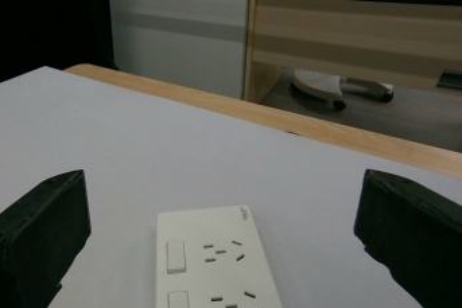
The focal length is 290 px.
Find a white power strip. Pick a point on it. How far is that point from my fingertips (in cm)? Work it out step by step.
Where the fingertips would meet: at (219, 178), depth ≈ 11.2 cm
White power strip: at (214, 281), depth ≈ 21.0 cm
Ahead = object depth - fingertip depth = 21.0 - 11.2 = 9.8 cm
Right of the fingertips ≈ 0.5 cm
Down from the fingertips ≈ 8.0 cm
Straight-line distance = √(ahead² + right² + down²) = √(9.8² + 0.5² + 8.0²) = 12.7 cm
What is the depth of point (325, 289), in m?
0.228
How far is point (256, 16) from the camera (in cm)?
138.2
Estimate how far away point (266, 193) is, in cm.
31.6
